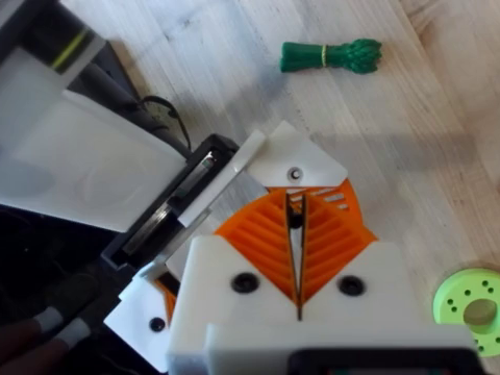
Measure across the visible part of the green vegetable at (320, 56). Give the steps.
True size ≈ 9.7 cm
Edges: (281, 56), (381, 56)
Size in pixels = 381 − 281 = 100 px
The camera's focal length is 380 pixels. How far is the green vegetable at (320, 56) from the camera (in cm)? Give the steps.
Depth = focal length × true size ÷ size in pixels = 380 × 9.7 ÷ 100 = 36.9 cm
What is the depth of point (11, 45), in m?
0.116
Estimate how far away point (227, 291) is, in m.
0.117
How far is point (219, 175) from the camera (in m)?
0.222
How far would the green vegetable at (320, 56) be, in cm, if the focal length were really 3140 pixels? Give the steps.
Depth = focal length × true size ÷ size in pixels = 3140 × 9.7 ÷ 100 = 304.6 cm
